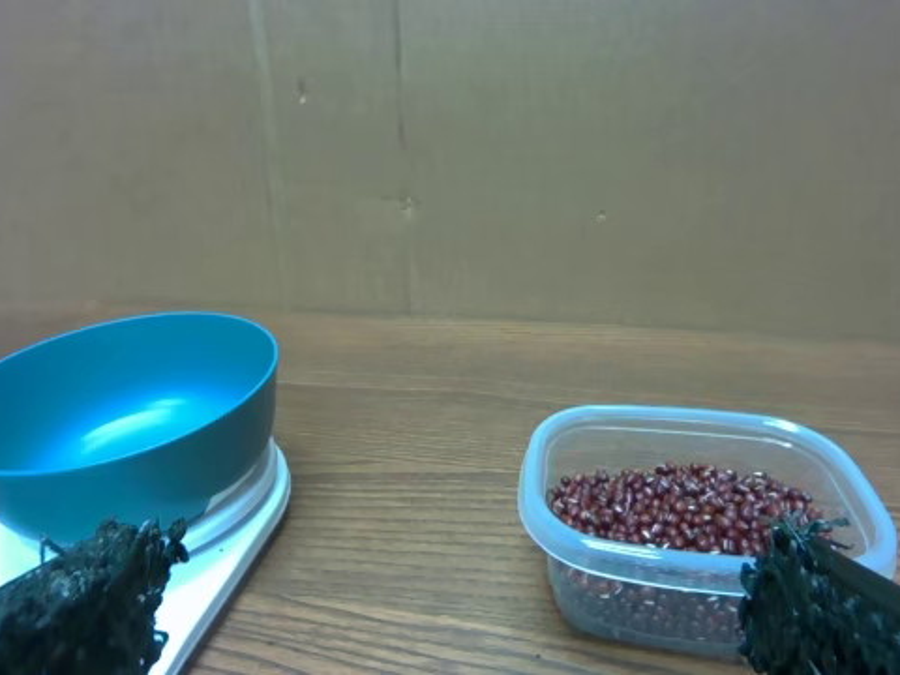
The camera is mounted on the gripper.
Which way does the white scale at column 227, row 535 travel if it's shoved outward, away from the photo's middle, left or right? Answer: Left.
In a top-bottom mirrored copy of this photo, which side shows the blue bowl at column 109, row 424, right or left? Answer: Left.
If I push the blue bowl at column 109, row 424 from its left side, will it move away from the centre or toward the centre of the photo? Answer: Toward the centre.
